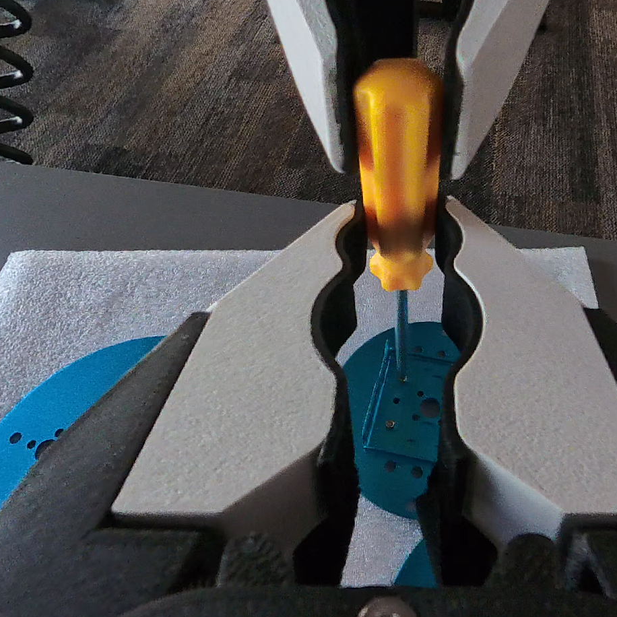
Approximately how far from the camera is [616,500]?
0.062m

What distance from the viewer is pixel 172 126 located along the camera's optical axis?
4.701 feet

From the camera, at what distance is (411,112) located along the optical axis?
0.097 meters

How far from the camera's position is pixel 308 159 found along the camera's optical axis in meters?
1.304

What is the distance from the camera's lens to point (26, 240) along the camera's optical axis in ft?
0.993

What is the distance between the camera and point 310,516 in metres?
0.078

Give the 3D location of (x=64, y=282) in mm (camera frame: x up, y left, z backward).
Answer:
(15, 109, -280)

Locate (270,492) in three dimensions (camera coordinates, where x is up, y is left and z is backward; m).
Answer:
(-0.022, 0.003, -0.071)

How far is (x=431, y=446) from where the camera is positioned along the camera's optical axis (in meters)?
0.205

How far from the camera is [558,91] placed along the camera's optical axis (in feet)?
4.352

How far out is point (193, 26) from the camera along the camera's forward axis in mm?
1689
